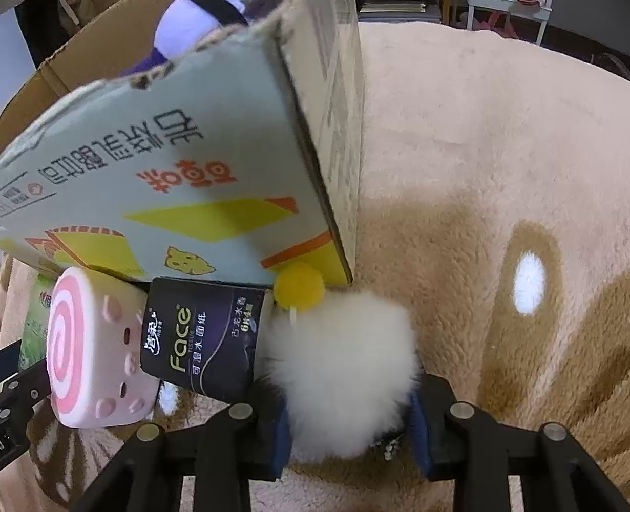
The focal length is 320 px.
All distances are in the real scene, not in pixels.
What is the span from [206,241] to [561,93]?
0.246m

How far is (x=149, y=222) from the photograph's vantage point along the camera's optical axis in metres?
0.087

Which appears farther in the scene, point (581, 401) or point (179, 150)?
point (581, 401)

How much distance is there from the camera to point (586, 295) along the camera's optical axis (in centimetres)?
10.8

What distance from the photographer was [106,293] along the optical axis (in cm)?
12.0

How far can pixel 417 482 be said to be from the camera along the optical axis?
0.100m

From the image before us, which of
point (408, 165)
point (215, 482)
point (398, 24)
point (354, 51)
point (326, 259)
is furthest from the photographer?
point (398, 24)

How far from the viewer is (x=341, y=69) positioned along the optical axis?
0.284 ft

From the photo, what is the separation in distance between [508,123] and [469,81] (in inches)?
1.76

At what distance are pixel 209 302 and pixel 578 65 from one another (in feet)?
1.097

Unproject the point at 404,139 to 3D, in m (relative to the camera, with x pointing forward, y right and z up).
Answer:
(0.162, 0.048, 0.065)

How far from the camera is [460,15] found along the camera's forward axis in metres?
0.633

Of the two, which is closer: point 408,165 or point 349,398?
point 349,398

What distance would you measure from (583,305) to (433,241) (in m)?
0.083

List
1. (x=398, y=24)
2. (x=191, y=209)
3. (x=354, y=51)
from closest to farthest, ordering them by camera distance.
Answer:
(x=191, y=209) < (x=354, y=51) < (x=398, y=24)

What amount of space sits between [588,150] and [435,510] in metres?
0.216

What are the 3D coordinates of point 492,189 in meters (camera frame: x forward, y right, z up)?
(0.137, 0.087, 0.034)

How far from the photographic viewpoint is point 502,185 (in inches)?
5.39

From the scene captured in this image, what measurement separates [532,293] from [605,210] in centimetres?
7.5

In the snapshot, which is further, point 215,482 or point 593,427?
point 593,427

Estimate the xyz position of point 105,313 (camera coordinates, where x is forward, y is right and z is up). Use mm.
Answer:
(114, -92, -23)

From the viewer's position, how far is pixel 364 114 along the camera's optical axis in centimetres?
17.5

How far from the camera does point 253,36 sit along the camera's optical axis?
1.39 inches
